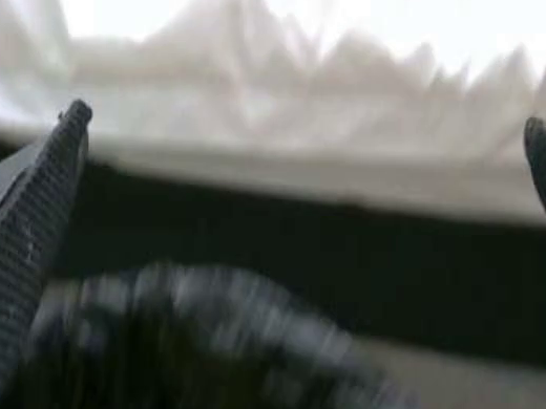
Q: Please tell me the depth of the spot at <98, 50> as seen from the camera.
A. 1.634 m B. 0.395 m C. 3.322 m D. 0.804 m
A: B
Q: If I'm looking through this camera, how far away is the spot at <356, 16>?
A. 0.209 m B. 0.381 m
A: B
Q: What's the depth to the spot at <500, 223>?
A. 0.473 m B. 0.150 m C. 0.266 m
A: A
Q: What's the distance to the spot at <484, 359> from the camera position?
A. 0.137 m B. 0.265 m C. 0.071 m D. 0.514 m
A: D
Q: Depth to the spot at <392, 221>, please.
A. 1.400 m B. 2.373 m C. 0.488 m D. 0.826 m
A: C
